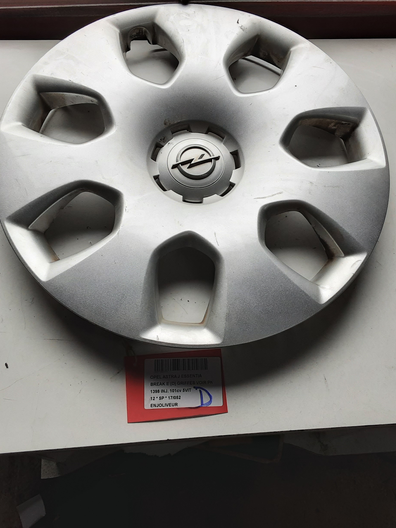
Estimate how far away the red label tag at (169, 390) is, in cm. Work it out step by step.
Edges: (125, 390), (224, 381)
Actual size ≈ 10.0 cm
Apparent size = sqrt((224 - 125)^2 + (390 - 381)^2) = 99 px
Focal length ≈ 550 px
Depth = focal length * actual size / apparent size = 550 * 10.0 / 99 = 55.6 cm
